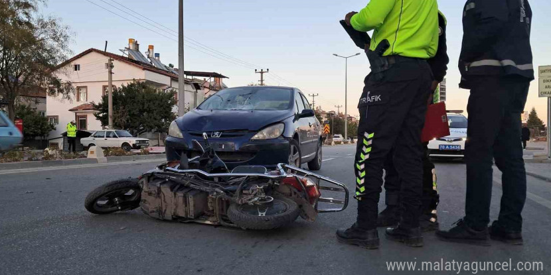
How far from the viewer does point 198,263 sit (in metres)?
2.43

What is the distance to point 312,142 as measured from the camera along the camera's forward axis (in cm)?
690

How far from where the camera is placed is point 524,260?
2.54 meters

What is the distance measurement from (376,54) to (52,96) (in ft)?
92.5

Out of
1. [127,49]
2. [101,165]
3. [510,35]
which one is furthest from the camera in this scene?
[127,49]

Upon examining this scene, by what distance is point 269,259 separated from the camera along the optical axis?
2520 mm

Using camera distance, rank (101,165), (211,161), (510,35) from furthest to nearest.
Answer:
(101,165), (211,161), (510,35)

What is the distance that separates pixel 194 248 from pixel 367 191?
1.22m

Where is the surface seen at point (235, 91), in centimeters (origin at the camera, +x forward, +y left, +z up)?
(602, 60, 68)

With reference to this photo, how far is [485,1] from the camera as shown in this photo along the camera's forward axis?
2.69 metres

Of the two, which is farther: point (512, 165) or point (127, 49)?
point (127, 49)

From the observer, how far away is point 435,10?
2901 millimetres

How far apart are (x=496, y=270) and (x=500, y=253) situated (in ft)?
1.10

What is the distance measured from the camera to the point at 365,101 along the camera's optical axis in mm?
2821

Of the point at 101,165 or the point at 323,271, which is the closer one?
the point at 323,271

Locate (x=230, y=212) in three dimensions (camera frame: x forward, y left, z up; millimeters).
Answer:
(2981, 335, -553)

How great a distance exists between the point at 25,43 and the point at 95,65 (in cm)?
1935

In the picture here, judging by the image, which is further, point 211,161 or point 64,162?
point 64,162

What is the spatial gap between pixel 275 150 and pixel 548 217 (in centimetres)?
269

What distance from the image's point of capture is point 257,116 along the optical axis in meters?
4.74

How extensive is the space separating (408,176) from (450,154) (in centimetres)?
818

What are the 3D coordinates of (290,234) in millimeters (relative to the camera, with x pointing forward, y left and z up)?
(3076, -113, -741)

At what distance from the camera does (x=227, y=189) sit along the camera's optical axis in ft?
10.2
